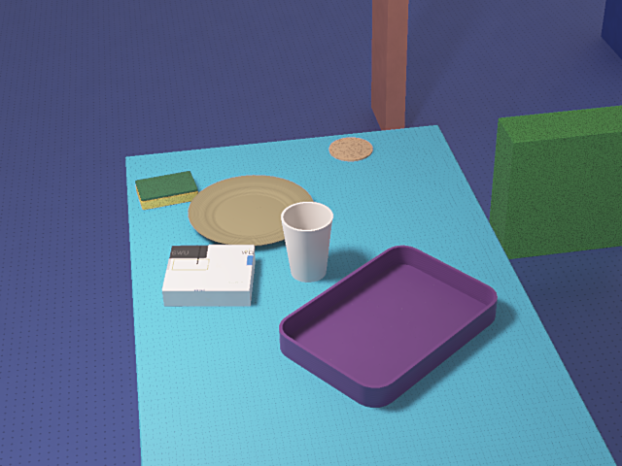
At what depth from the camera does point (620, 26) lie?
4.193 metres

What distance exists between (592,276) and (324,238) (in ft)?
5.131

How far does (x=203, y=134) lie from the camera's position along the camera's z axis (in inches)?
150.71

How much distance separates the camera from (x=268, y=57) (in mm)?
4306

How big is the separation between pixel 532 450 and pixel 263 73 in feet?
9.459

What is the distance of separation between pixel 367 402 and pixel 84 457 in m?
1.227

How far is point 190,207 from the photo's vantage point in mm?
1985

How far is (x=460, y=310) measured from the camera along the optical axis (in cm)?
175.2

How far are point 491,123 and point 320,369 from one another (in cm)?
238.1

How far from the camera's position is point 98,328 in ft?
9.785

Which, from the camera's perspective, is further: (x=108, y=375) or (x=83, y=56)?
(x=83, y=56)

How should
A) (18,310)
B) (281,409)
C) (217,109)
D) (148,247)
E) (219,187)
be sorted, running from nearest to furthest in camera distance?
(281,409) → (148,247) → (219,187) → (18,310) → (217,109)

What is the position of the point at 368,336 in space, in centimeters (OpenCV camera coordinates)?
(9.0, 16.1, 170.4)

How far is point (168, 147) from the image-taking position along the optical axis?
12.346ft

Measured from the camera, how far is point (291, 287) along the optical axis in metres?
1.813

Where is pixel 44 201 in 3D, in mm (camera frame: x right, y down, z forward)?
(-850, -101, 3503)

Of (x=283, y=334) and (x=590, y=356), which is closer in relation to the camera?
(x=283, y=334)
